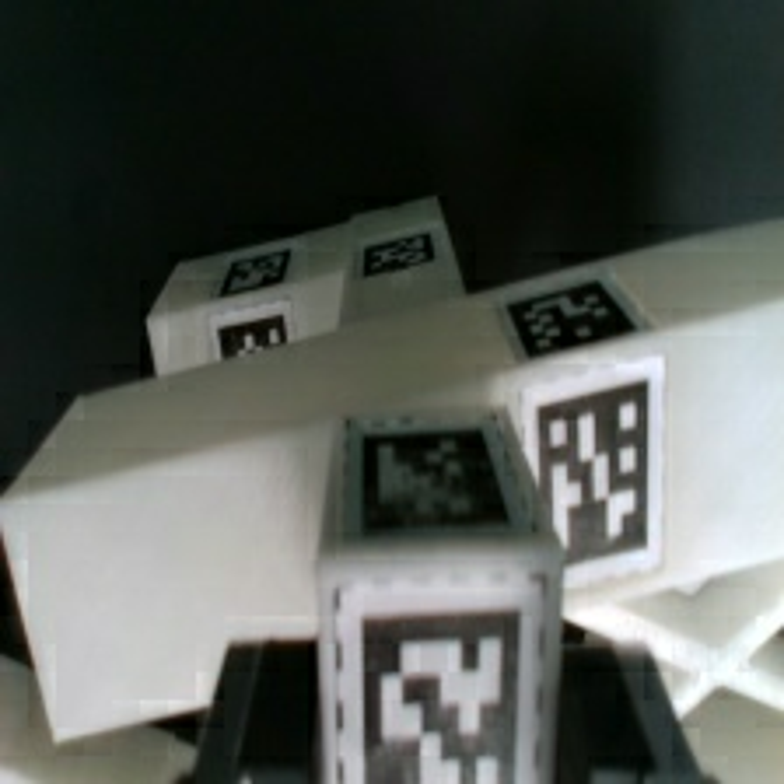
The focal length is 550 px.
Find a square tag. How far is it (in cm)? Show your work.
Pixel: (589, 313)
Edge pixels: (516, 331), (621, 303)
Apparent span = √((621 − 516)² + (331 − 303)²) = 109 px
True span ≈ 2.2 cm
Distance = focal length × true span ÷ apparent span = 550 × 2.2 ÷ 109 = 11.1 cm
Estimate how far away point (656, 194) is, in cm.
19.5
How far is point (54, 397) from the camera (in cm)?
19.7
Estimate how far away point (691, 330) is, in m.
0.102
